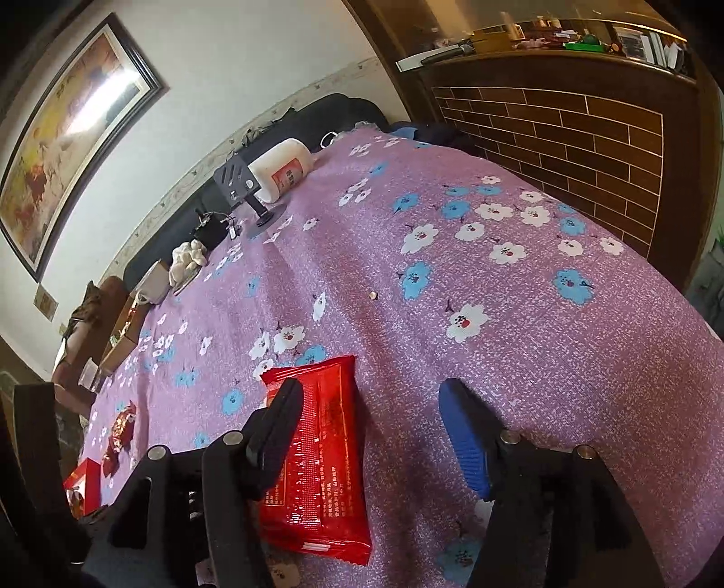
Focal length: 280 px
**Question:** What's the distance to the brown tiled counter at (x=566, y=136) from the camera position in centimetres? Round it.
**Answer:** 48

**Question:** Give the depth of pixel (x=488, y=302) relative to the camera. Answer in centimetres. Round it.
**Answer:** 13

**Question:** Depth estimate for pixel (x=300, y=246), please. Answer in centimetres. Round it.
**Answer:** 28

**Question:** Tell me how far into the scene pixel (x=164, y=191) sits, measured from the camera. Answer in centimetres. Round it.
**Answer:** 127

**Question:** Could you work out the distance between the brown tiled counter at (x=566, y=136) and pixel (x=300, y=246) in centimetres? Round it.
**Answer:** 74

**Question:** So how far is pixel (x=546, y=460) from pixel (x=212, y=143) in centimetres? Round it.
**Answer:** 184

**Question:** Straight-line distance, pixel (x=164, y=191) to pixel (x=488, y=302) in centimetres? Round it.
**Answer:** 191

